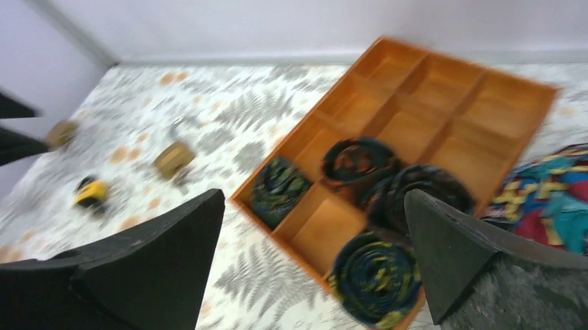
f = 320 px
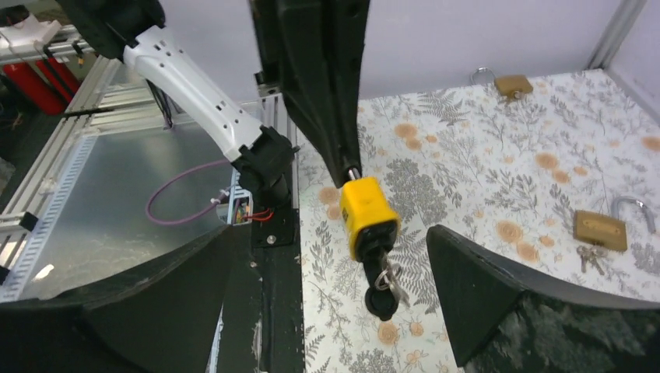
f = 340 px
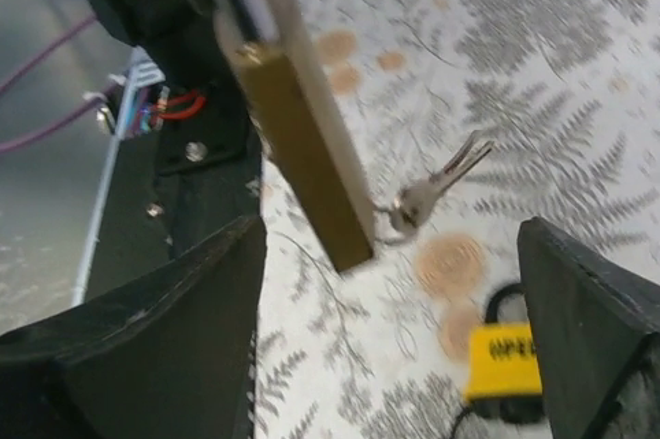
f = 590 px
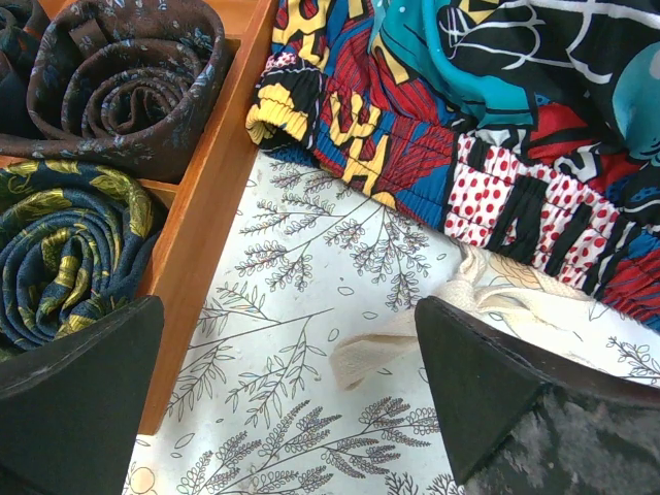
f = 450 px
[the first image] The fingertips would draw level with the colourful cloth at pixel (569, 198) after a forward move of 8.0 centimetres.
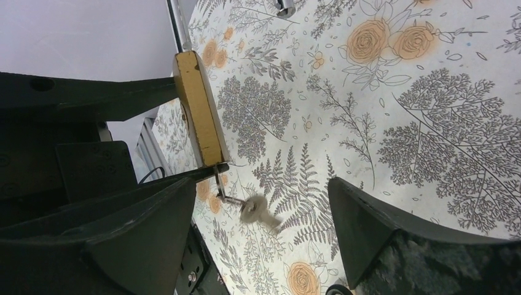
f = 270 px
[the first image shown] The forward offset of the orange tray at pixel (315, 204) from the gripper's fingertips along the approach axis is 13.9 centimetres.
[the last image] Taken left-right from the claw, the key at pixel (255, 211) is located 0.9 centimetres left.
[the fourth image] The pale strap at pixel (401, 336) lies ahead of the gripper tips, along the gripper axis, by 1.1 centimetres.
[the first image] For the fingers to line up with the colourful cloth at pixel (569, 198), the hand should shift 24.0 centimetres right.
